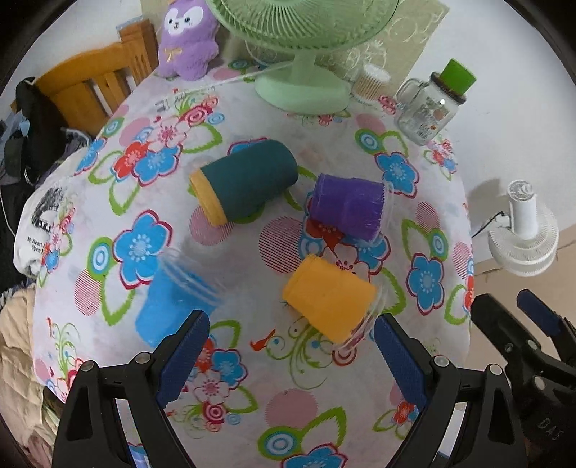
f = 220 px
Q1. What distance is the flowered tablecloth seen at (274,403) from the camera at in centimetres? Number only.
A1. 20.2

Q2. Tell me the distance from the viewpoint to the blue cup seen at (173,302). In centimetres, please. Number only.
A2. 15.8

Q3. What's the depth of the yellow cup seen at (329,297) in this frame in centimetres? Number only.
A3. 19.4

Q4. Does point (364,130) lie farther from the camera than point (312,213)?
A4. Yes

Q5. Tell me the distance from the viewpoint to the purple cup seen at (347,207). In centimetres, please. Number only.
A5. 21.3

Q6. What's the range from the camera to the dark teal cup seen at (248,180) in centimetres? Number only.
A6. 21.2

